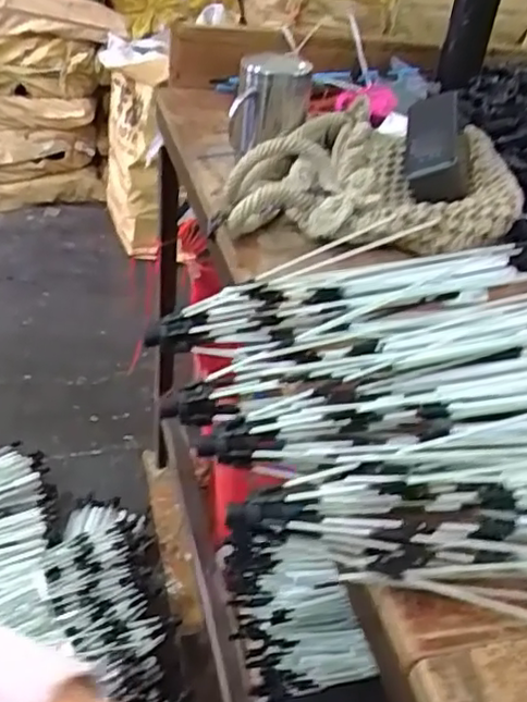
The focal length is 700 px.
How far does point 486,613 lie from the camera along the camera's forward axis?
366 millimetres

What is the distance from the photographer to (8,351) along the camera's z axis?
68.34 inches

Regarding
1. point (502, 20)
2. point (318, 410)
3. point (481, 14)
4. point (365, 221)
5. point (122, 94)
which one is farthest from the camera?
point (502, 20)

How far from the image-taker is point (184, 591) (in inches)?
46.16

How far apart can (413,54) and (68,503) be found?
38.26 inches

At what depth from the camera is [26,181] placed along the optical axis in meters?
2.108

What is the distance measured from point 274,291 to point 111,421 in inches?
41.41

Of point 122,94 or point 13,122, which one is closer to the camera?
point 122,94

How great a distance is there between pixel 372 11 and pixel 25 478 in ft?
5.081

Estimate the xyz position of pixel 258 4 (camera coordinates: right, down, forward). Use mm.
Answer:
(-14, -986, 2015)

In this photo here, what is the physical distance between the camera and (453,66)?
102.0cm

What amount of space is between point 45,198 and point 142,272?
0.451 m

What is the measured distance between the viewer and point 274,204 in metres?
0.681

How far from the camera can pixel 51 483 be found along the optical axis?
4.407 ft

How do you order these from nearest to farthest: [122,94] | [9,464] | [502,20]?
[9,464], [122,94], [502,20]

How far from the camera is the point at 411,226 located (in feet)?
2.184

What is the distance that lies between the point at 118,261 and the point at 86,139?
41.5 cm

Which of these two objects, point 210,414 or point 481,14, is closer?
point 210,414

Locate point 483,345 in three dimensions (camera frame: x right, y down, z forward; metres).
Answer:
(0.153, -0.004, 0.487)

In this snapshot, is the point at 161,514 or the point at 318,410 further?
the point at 161,514

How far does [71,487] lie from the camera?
1.378 meters

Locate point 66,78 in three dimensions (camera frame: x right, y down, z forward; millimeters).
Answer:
(-565, -782, 2021)

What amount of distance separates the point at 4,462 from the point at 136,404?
34.4 centimetres
